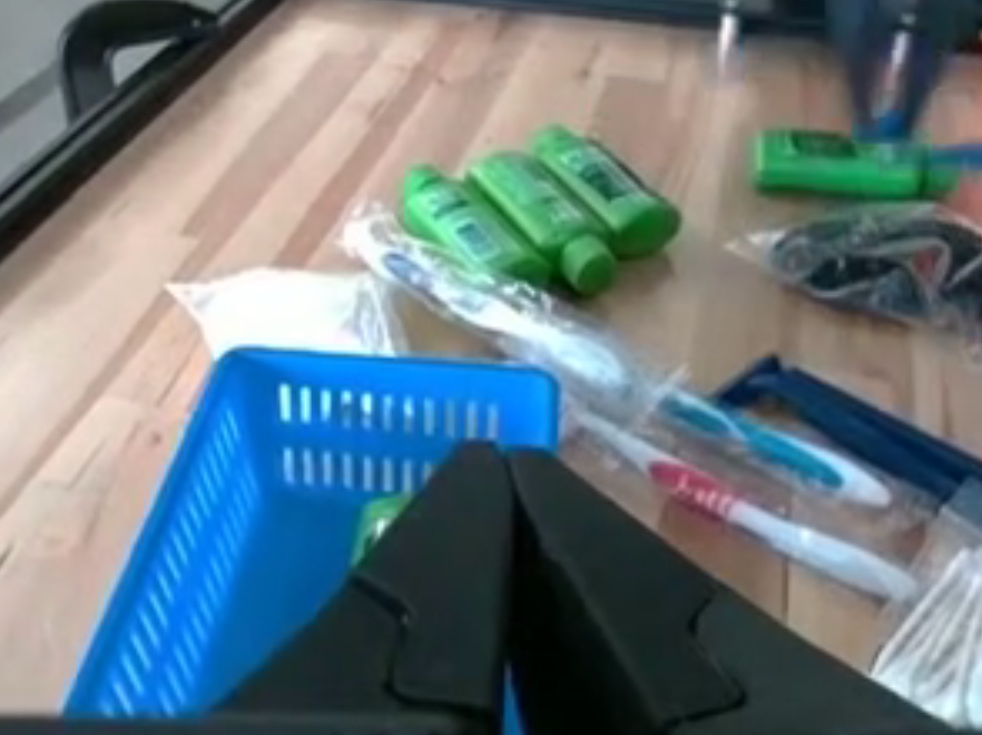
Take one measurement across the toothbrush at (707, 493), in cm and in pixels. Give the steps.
True size ≈ 11.8 cm
Opposite edges: (592, 436), (914, 597)
Size in pixels = sqrt((914 - 592)^2 + (597 - 436)^2) = 360 px
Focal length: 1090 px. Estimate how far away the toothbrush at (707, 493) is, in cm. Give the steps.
Distance from the camera = focal length * true size / size in pixels = 1090 * 11.8 / 360 = 35.7 cm
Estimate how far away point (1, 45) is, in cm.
318.5
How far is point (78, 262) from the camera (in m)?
0.521
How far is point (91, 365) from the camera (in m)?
0.458
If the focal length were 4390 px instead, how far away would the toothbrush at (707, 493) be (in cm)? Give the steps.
Distance from the camera = focal length * true size / size in pixels = 4390 * 11.8 / 360 = 143.9 cm
